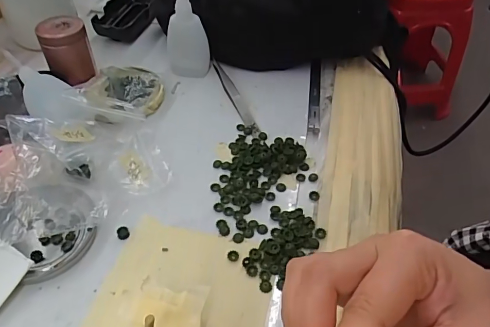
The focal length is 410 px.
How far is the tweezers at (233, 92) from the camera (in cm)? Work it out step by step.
Opposite edges: (214, 60), (256, 132)
Physical size across the view ≈ 8.7 cm
Apparent size = √((256 − 214)² + (132 − 60)²) = 83 px
Depth = focal length × physical size ÷ apparent size = 410 × 8.7 ÷ 83 = 43.0 cm
